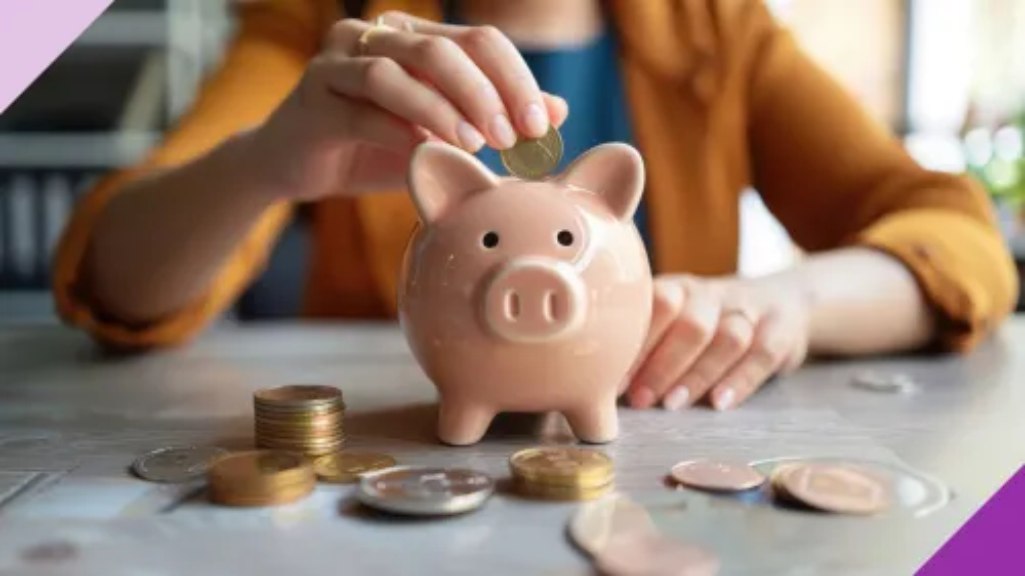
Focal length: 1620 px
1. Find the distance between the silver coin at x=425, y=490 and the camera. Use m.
0.496
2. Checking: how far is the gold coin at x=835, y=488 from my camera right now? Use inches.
20.1
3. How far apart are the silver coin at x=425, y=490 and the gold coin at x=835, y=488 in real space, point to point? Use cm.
13.0
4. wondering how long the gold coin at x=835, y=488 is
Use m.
0.035
